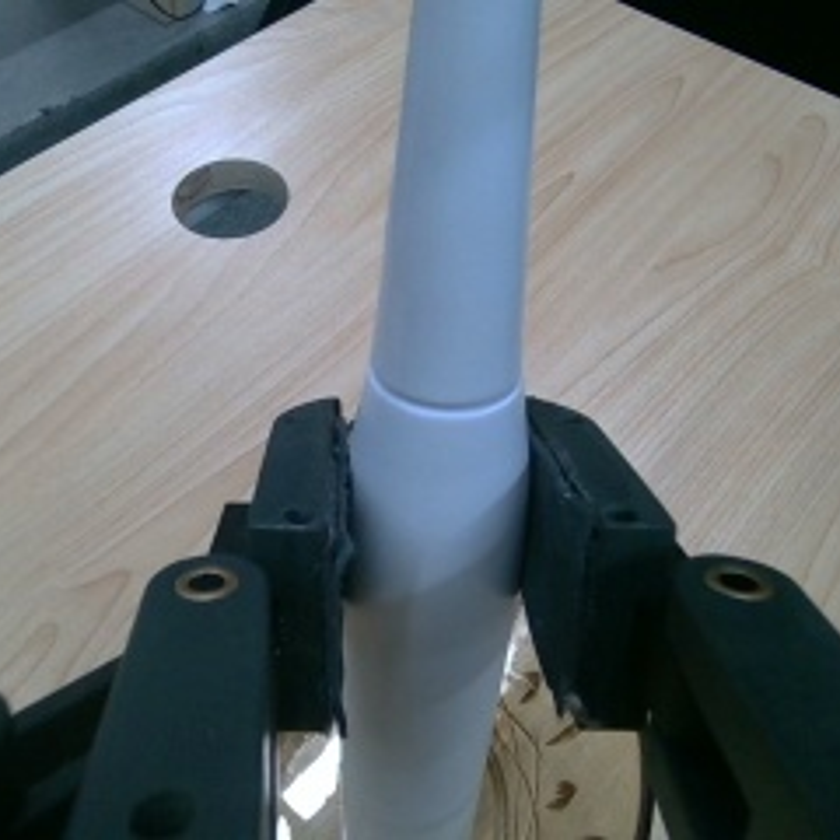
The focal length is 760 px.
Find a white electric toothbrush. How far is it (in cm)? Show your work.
Pixel: (439, 446)
Opposite edges: (359, 417), (523, 422)
Size in the image = √((523 - 359)² + (422 - 417)²) = 164 px
True size ≈ 1.9 cm
Distance = focal length × true size / size in the image = 760 × 1.9 / 164 = 8.8 cm
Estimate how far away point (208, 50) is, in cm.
141.6
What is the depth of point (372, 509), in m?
0.09
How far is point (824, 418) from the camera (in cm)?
26.4
